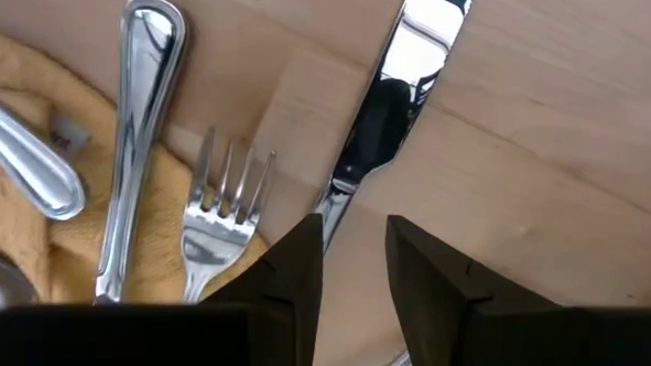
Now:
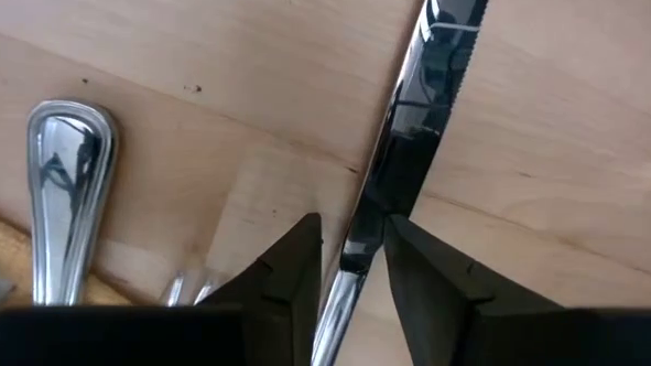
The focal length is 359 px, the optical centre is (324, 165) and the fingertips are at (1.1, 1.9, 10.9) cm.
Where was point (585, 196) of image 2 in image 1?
[593, 129]
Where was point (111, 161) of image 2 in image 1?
[182, 52]
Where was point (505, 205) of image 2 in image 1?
[512, 129]
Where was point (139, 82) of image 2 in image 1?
out of view
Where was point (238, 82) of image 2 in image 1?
out of view
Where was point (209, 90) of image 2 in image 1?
out of view
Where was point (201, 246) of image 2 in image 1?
[247, 137]
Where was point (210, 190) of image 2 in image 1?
[259, 87]
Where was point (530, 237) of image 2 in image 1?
[533, 162]
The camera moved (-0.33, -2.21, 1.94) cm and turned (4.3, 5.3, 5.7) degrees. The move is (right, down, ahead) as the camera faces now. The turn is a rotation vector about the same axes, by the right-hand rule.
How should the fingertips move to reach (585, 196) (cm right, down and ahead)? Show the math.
Same point in image 1: (593, 129)
Lens distortion: small
With the camera's turn undone = (593, 129) rotated by (-4.3, -5.3, -5.7) degrees = (540, 134)
Disparity in y = 134 - 196 = -62 px
Pixels from centre = 134 - 165 = -31 px
Depth = (focal length * move down - pixels from centre * move ahead) / disparity = (359 * (-2.21) - (-31) * 1.94) / (-62) = (-793.39 - (-60.14)) / (-62) = -733.25 / (-62) = 11.8 cm
Right of the camera = (x - centre x) * depth / focal length = (585 - 324) * 11.8 / 359 = 8.6 cm
Down from the camera = (y - centre y) * depth / focal length = (196 - 165) * 11.8 / 359 = 1.0 cm
From the fingertips = (right, down, depth) - fingertips = (8.6, 1.0, 11.8) - (1.1, 1.9, 10.9) = (7.5, -0.9, 0.9) cm
Between the fingers? no
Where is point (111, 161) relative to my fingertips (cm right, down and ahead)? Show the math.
Same point in image 1: (182, 52)
Lens distortion: small
With the camera's turn undone = (182, 52) rotated by (-4.3, -5.3, -5.7) degrees = (136, 93)
Disparity in y = 93 - 161 = -68 px
Pixels from centre = 93 - 165 = -72 px
Depth = (focal length * move down - pixels from centre * move ahead) / disparity = (359 * (-2.21) - (-72) * 1.94) / (-68) = (-793.39 - (-139.68)) / (-68) = -653.71 / (-68) = 9.6 cm
Right of the camera = (x - centre x) * depth / focal length = (111 - 324) * 9.6 / 359 = -5.7 cm
Down from the camera = (y - centre y) * depth / focal length = (161 - 165) * 9.6 / 359 = -0.1 cm
From the fingertips = (right, down, depth) - fingertips = (-5.7, -0.1, 9.6) - (1.1, 1.9, 10.9) = (-6.8, -2.0, -1.3) cm
Between the fingers? no
